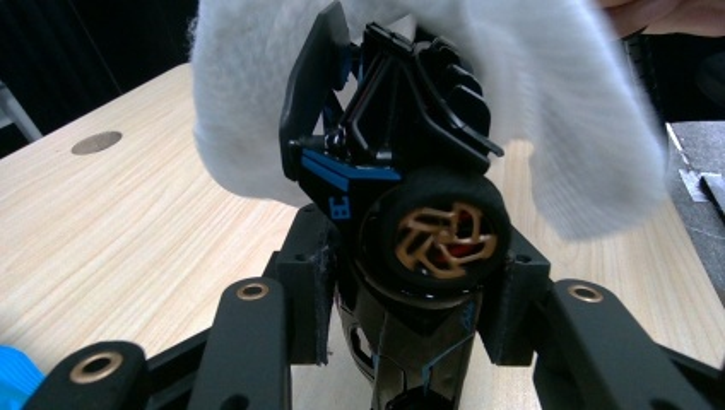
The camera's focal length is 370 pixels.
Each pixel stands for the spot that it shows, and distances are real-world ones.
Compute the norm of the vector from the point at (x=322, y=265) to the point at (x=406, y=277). 1.7 centimeters
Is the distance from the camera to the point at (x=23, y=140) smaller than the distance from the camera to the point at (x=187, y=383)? no
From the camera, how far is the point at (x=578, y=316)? 6.3 centimeters
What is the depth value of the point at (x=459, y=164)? 7.2 centimeters
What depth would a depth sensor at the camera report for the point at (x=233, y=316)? 6.1 centimeters
